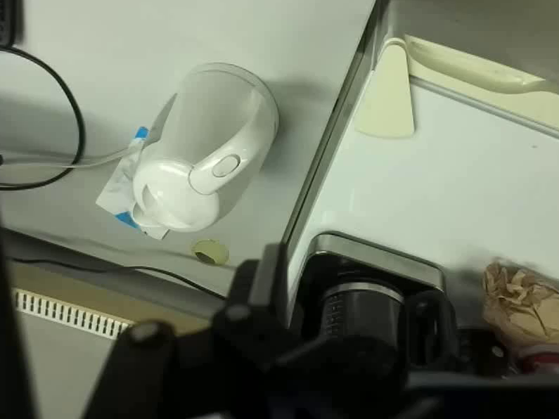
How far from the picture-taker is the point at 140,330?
0.364ft

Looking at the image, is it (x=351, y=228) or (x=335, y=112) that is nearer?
(x=351, y=228)

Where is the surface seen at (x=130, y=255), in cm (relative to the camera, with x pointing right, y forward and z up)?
(-29.4, 106.6, -9.2)

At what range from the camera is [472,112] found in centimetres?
58.5

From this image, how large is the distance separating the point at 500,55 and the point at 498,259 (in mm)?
275

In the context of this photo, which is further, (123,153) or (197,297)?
(197,297)

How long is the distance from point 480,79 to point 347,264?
0.294 meters

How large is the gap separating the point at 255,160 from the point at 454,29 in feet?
1.008

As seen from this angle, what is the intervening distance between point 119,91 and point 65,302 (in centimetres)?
39.0

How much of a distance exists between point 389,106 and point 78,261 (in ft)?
2.440

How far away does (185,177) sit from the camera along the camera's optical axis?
0.603 m

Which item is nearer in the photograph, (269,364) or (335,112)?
(269,364)

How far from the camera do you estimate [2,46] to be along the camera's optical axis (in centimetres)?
84.2

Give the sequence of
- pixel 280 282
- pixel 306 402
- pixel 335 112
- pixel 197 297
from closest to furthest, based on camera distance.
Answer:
pixel 306 402
pixel 280 282
pixel 335 112
pixel 197 297

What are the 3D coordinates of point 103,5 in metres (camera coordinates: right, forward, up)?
(-0.252, 0.774, 0.294)

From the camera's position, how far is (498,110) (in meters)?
0.579

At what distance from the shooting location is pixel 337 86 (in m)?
0.770

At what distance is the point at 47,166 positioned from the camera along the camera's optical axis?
0.968 meters

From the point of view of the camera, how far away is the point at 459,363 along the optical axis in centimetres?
56.7

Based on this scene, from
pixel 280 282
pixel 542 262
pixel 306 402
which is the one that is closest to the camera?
pixel 306 402

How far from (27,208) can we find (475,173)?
83.4 cm

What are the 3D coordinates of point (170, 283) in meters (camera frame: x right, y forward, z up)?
(-0.218, 1.077, -0.151)

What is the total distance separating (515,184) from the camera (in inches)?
24.57
